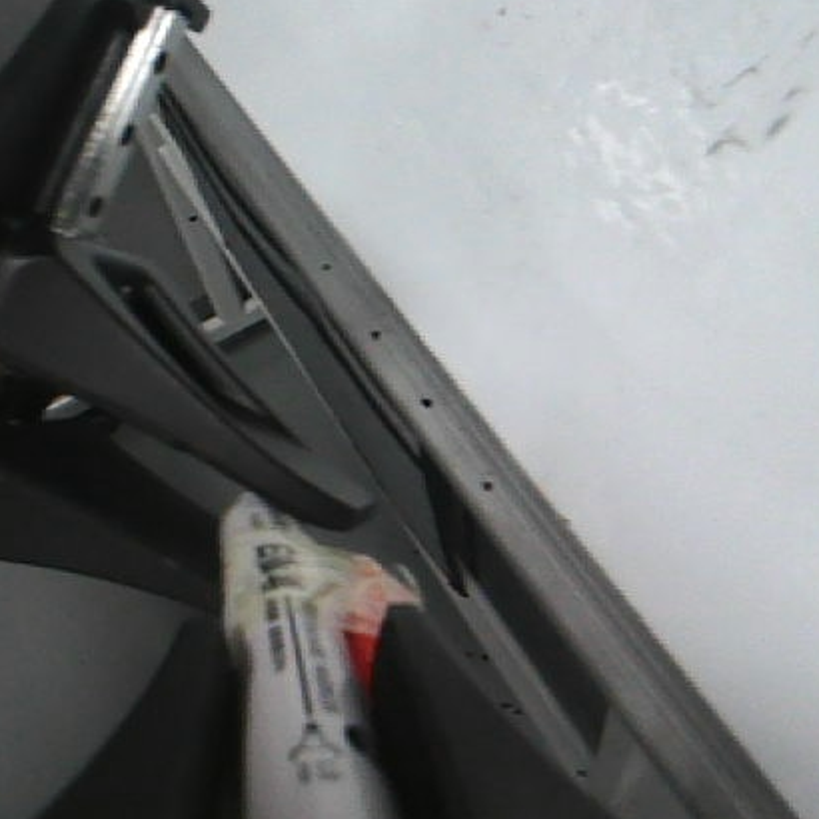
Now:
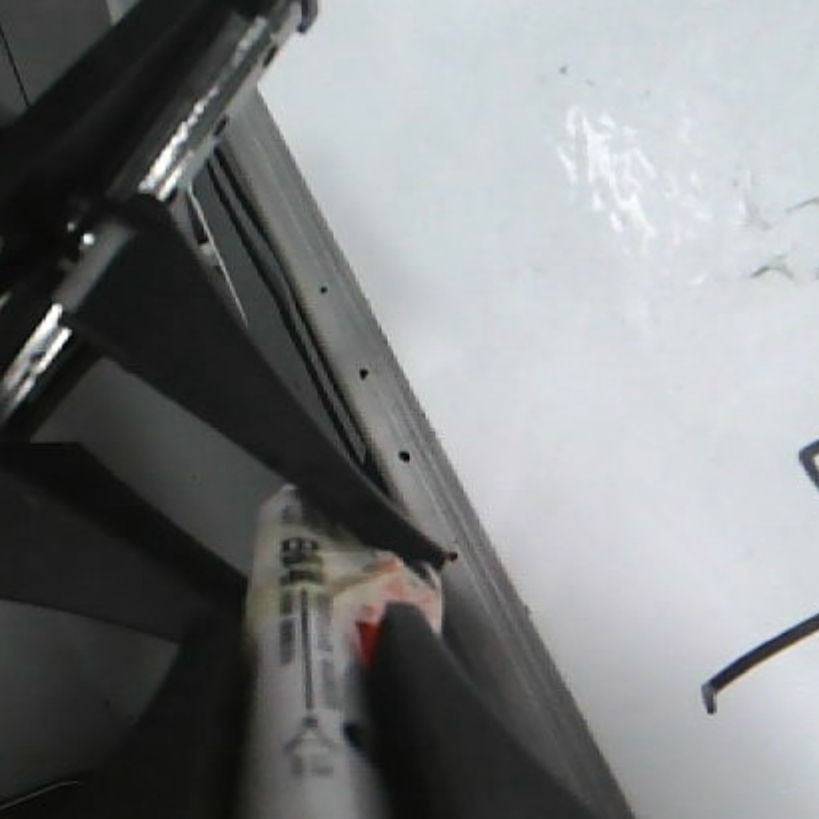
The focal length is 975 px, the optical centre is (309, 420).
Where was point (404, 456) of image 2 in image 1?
[426, 402]
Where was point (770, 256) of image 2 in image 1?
[720, 131]
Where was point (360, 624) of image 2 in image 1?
moved
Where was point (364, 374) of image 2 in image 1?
[377, 335]
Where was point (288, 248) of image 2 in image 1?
[288, 238]
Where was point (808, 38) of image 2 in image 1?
out of view
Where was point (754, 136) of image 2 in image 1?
[684, 25]
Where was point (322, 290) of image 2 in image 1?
[325, 268]
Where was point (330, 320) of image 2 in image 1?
[337, 294]
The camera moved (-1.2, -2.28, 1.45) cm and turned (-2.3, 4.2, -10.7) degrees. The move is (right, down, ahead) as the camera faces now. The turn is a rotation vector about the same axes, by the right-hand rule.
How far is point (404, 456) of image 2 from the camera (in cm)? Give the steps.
In image 1: (426, 402)
Lens distortion: small
Without the rotation = (426, 402) rotated by (2.3, -4.2, 10.7) degrees = (359, 379)
Parallax in y = 379 − 456 = -77 px
Pixels from centre = 379 − 420 = -41 px
Depth = (focal length × move down − pixels from centre × move ahead) / parallax = (975 × (-2.28) − (-41) × 1.45) / (-77) = (-2223 − (-59.45)) / (-77) = -2163.55 / (-77) = 28.1 cm
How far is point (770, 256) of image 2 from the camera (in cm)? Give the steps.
In image 1: (720, 131)
Lens distortion: small
Without the rotation = (720, 131) rotated by (2.3, -4.2, 10.7) degrees = (691, 171)
Parallax in y = 171 − 256 = -85 px
Pixels from centre = 171 − 420 = -249 px
Depth = (focal length × move down − pixels from centre × move ahead) / parallax = (975 × (-2.28) − (-249) × 1.45) / (-85) = (-2223 − (-361.05)) / (-85) = -1861.95 / (-85) = 21.9 cm
